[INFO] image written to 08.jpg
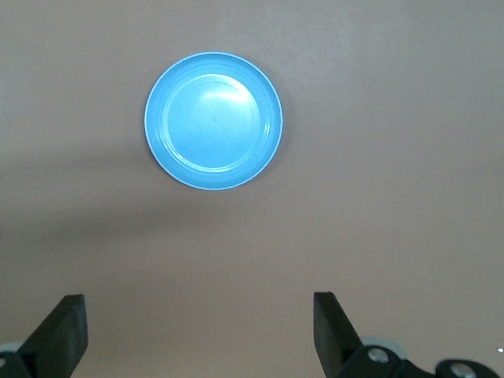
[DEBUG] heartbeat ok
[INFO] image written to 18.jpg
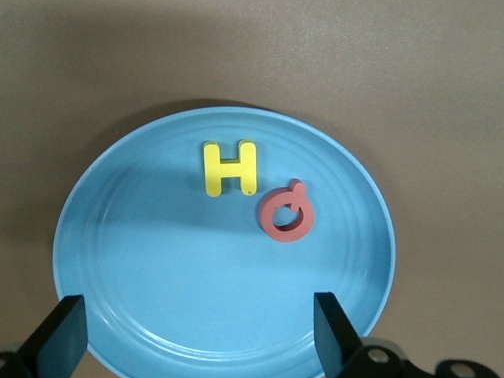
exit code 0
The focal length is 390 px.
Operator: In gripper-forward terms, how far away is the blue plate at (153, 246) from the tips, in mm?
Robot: 74 millimetres
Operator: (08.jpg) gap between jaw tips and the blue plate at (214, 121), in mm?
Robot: 424 millimetres
